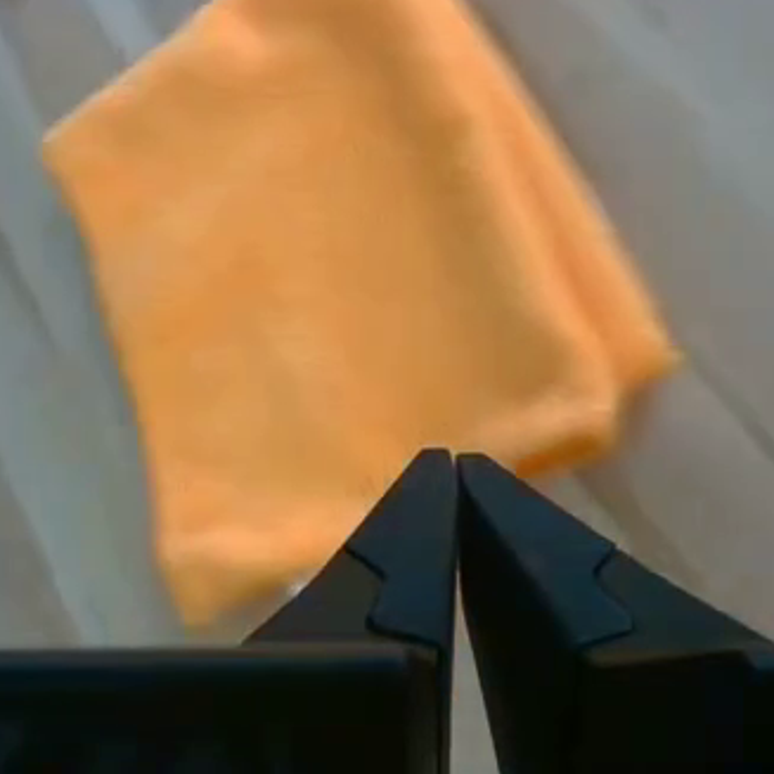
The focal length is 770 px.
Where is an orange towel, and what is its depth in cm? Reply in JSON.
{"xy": [368, 285], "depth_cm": 23.3}
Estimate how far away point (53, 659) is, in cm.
3.5
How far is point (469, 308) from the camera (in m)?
0.220
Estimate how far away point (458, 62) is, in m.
0.224
